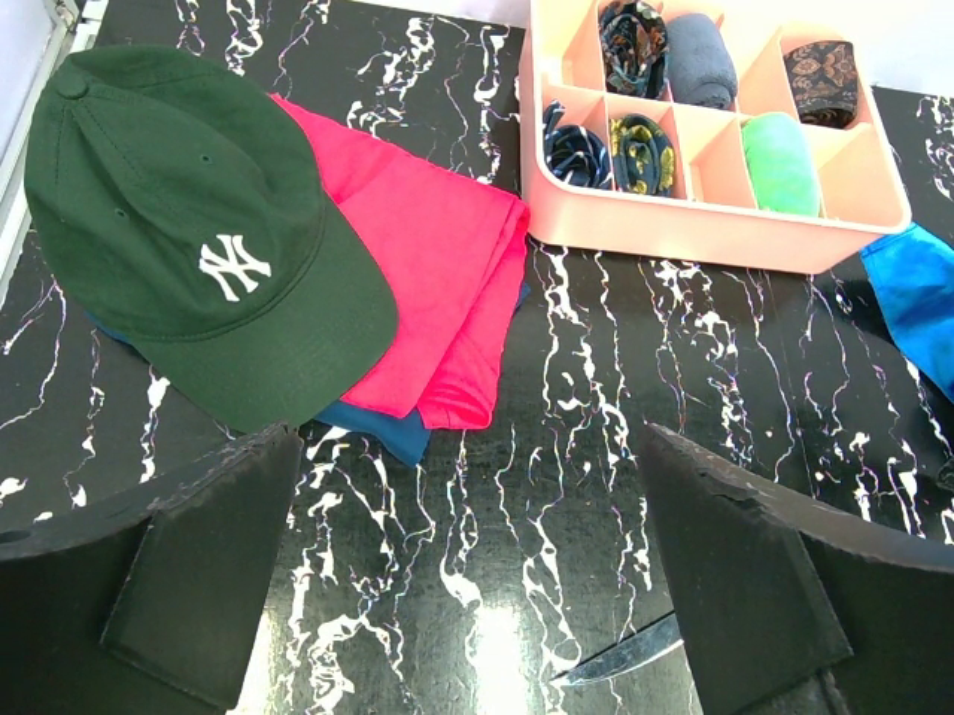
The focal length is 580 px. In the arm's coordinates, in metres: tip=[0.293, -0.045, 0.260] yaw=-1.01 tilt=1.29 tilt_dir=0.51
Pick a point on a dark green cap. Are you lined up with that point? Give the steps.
Dark green cap: pixel (190, 227)
Going straight down, the gripper lands at: (408, 547)
Offset right in the image ≈ -0.140 m
Offset up in the image ≈ 0.159 m
Image right, in the arm's axes = (cos(yaw), sin(yaw)) = (cos(-1.01), sin(-1.01)) = (0.532, -0.847)
Image up, in the arm's axes = (-sin(yaw), cos(yaw)) = (0.847, 0.532)
Move = offset right × image right + offset up × image up = -0.140 × (0.532, -0.847) + 0.159 × (0.847, 0.532) = (0.060, 0.203) m
Goal = tip + move = (0.293, -0.045) + (0.060, 0.203) = (0.353, 0.158) m
Distance to move = √(0.060² + 0.203²) = 0.212 m
Lined up (within 0.02 m)? 0.212 ≥ 0.02, so no
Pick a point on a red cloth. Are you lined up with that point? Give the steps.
Red cloth: pixel (444, 234)
Going straight down, the gripper lands at: (408, 547)
Offset right in the image ≈ 0.012 m
Offset up in the image ≈ 0.216 m
Image right, in the arm's axes = (cos(yaw), sin(yaw)) = (cos(-1.01), sin(-1.01)) = (0.532, -0.847)
Image up, in the arm's axes = (-sin(yaw), cos(yaw)) = (0.847, 0.532)
Move = offset right × image right + offset up × image up = 0.012 × (0.532, -0.847) + 0.216 × (0.847, 0.532) = (0.189, 0.105) m
Goal = tip + move = (0.293, -0.045) + (0.189, 0.105) = (0.482, 0.060) m
Distance to move = √(0.189² + 0.105²) = 0.216 m
Lined up (within 0.02 m)? 0.216 ≥ 0.02, so no
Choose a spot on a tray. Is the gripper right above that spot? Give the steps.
Tray: pixel (710, 222)
Going straight down, the gripper lands at: (408, 547)
Offset right in the image ≈ 0.210 m
Offset up in the image ≈ 0.234 m
Image right, in the arm's axes = (cos(yaw), sin(yaw)) = (cos(-1.01), sin(-1.01)) = (0.532, -0.847)
Image up, in the arm's axes = (-sin(yaw), cos(yaw)) = (0.847, 0.532)
Move = offset right × image right + offset up × image up = 0.210 × (0.532, -0.847) + 0.234 × (0.847, 0.532) = (0.310, -0.053) m
Goal = tip + move = (0.293, -0.045) + (0.310, -0.053) = (0.603, -0.098) m
Distance to move = √(0.310² + (-0.053)²) = 0.314 m
Lined up (within 0.02 m)? 0.314 ≥ 0.02, so no
